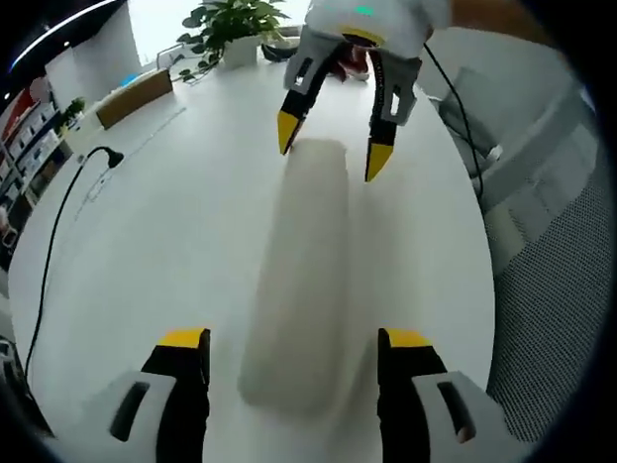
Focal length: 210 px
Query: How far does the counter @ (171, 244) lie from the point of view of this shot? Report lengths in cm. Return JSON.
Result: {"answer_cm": 16.8}
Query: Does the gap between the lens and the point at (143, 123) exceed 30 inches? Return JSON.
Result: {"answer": false}
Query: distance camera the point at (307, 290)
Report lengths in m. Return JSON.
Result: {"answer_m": 0.148}
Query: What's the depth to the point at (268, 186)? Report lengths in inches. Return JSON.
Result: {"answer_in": 8.1}
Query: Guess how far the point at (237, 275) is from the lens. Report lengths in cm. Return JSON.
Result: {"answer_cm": 15.5}
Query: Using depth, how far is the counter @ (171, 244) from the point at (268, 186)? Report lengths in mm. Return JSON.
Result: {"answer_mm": 113}
